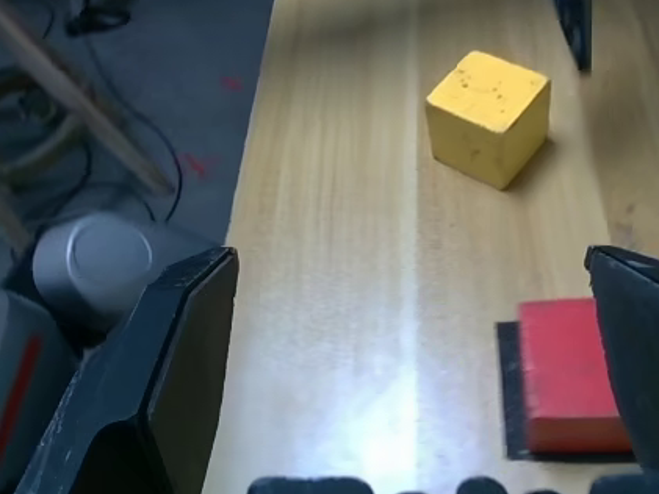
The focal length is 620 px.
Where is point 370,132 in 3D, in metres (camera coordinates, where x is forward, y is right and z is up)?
(0.317, 0.021, 0.059)

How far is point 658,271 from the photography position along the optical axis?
101mm

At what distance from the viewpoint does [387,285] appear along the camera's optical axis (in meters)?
0.263

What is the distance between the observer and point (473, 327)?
24.3cm

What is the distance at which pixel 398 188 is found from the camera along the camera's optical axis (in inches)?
11.50

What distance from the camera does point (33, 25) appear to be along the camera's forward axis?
1.954 m

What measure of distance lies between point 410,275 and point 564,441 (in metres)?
0.092

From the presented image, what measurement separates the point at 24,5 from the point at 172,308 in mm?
2324

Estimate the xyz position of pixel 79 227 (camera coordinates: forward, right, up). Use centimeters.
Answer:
(47.5, -19.1, 1.5)

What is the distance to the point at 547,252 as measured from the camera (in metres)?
0.254

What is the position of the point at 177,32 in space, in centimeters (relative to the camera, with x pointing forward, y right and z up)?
(178.0, -43.6, 62.0)

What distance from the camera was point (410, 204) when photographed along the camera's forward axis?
285mm

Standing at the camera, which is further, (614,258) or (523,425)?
(523,425)

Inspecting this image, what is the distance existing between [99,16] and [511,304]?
6.386 ft

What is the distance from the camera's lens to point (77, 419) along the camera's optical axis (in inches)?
3.11

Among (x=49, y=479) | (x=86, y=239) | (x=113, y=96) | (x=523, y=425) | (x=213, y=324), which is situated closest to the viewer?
(x=49, y=479)

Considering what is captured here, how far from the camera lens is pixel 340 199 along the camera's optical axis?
296 millimetres

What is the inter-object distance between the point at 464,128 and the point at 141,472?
0.701 ft

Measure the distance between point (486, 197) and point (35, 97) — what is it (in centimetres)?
168.7

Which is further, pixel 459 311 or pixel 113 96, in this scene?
pixel 113 96

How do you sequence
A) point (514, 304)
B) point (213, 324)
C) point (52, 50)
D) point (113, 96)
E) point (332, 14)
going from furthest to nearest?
point (113, 96) → point (52, 50) → point (332, 14) → point (514, 304) → point (213, 324)

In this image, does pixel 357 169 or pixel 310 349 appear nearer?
pixel 310 349
